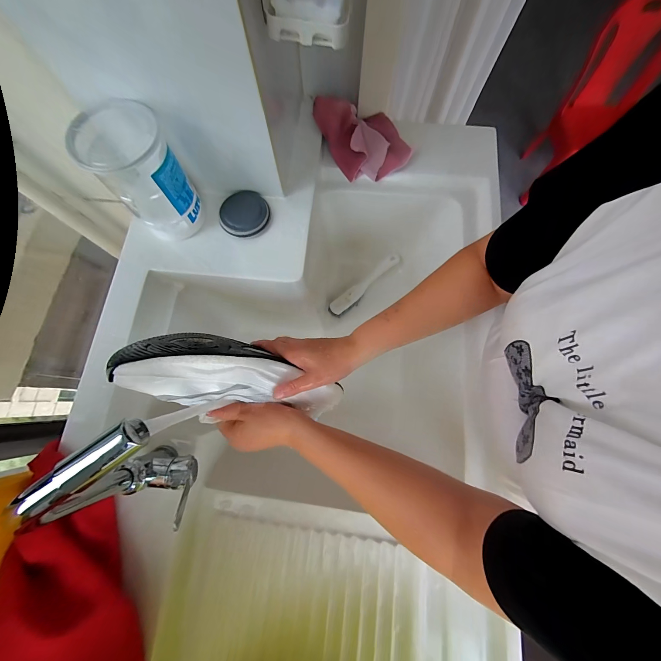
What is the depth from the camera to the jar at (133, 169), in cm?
40.0
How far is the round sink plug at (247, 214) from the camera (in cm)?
45.9
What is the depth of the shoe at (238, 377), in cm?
35.7
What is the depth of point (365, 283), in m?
0.655
